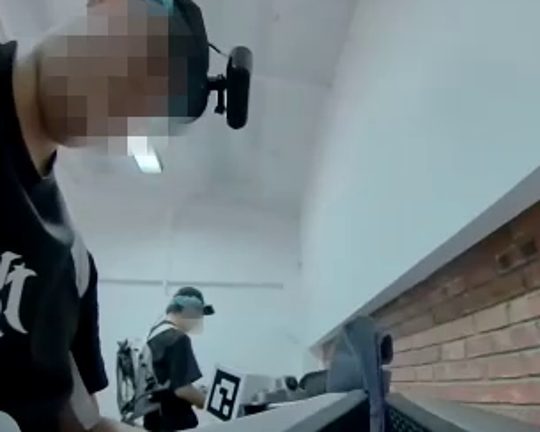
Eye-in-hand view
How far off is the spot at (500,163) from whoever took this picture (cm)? roughly 33.1 cm
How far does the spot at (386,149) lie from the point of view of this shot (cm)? roughly 83.1 cm
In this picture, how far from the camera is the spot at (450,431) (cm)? roughly 4.8 cm
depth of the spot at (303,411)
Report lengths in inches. roughly 3.1 in
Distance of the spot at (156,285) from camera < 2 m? no
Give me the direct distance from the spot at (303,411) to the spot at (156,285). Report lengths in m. roughly 3.068 m
